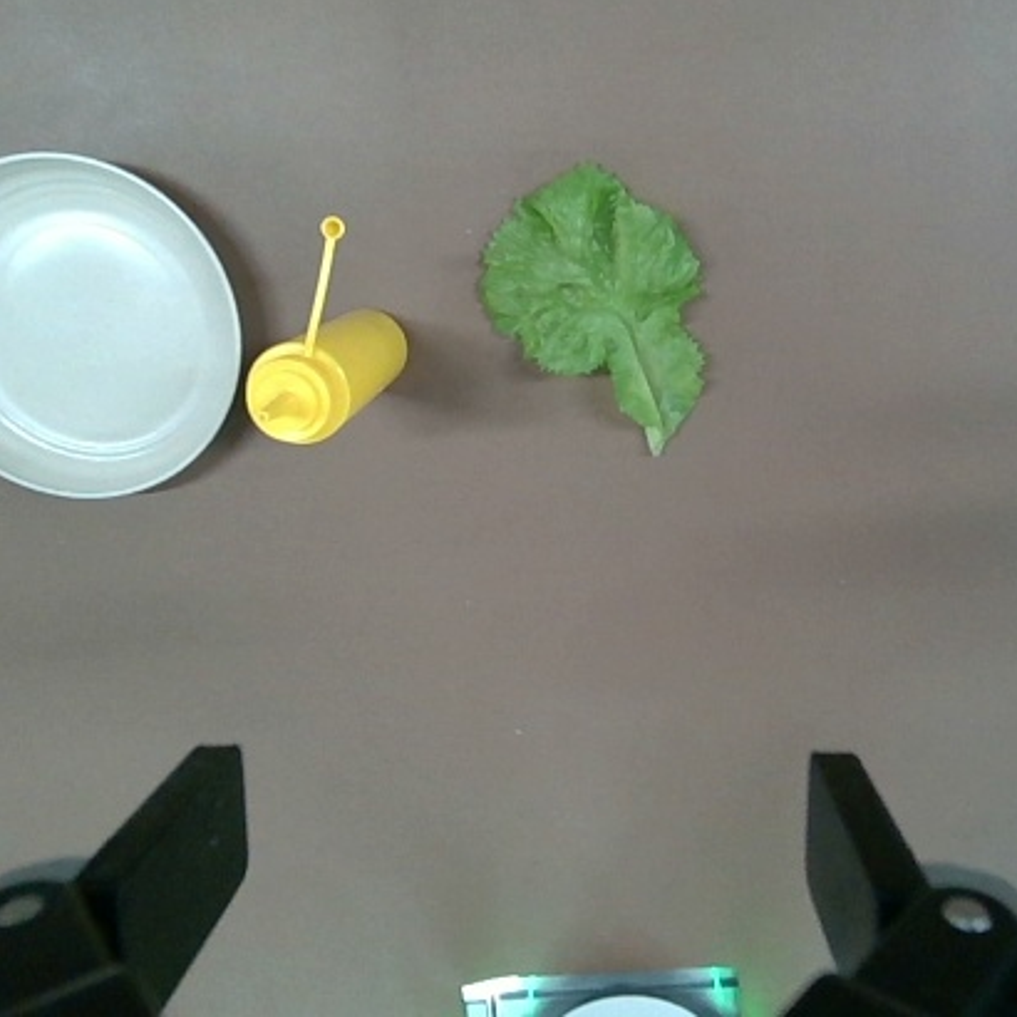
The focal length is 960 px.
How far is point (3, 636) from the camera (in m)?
0.619
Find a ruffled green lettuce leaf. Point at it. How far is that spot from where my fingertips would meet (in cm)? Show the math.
Where the fingertips would meet: at (535, 775), depth ≈ 16.4 cm
Ruffled green lettuce leaf: at (601, 296), depth ≈ 55.3 cm
Forward = object depth - fingertip depth = 55.3 - 16.4 = 38.9 cm
Right of the fingertips ≈ 1.2 cm
Down from the fingertips ≈ -13.4 cm
Straight-line distance = sqrt(forward^2 + right^2 + down^2) = sqrt(38.9^2 + 1.2^2 + (-13.4)^2) = 41.2 cm
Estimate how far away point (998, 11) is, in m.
0.531
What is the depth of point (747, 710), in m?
0.634
